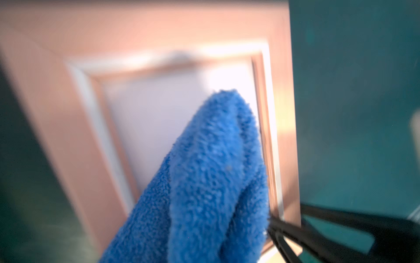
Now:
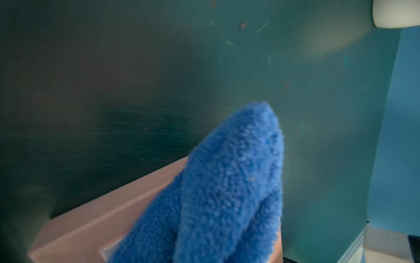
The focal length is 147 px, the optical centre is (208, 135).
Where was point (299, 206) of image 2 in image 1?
[315, 149]
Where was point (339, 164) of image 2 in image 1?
[375, 102]
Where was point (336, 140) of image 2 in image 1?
[367, 65]
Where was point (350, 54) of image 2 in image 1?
out of view
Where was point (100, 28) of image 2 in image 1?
out of view
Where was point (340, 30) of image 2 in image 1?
out of view
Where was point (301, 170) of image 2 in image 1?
[313, 97]
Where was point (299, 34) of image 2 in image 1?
out of view
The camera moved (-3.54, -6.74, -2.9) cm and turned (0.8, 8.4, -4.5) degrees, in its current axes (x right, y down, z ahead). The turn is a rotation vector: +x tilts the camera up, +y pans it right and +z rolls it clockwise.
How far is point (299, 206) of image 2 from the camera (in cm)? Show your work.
Match in image 1: (315, 149)
Lens distortion: small, but non-square pixels can throw off triangulation
Estimated depth: about 20.3 cm
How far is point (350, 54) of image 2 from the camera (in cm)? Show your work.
Match in image 1: out of view, so can't triangulate
Estimated depth: about 19.7 cm
